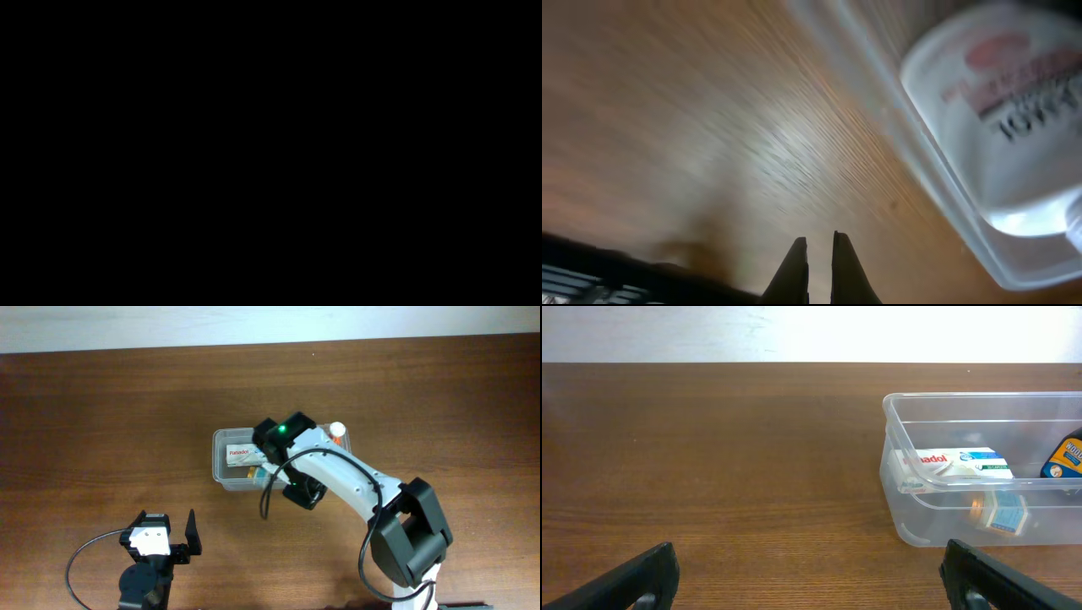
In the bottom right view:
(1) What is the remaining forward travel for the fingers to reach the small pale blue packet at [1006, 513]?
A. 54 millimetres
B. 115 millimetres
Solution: B
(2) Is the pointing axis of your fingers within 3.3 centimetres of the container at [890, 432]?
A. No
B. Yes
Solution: A
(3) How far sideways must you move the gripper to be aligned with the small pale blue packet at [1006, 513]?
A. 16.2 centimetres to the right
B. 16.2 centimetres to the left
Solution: A
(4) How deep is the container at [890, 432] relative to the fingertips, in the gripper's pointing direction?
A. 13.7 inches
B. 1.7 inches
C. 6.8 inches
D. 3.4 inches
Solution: C
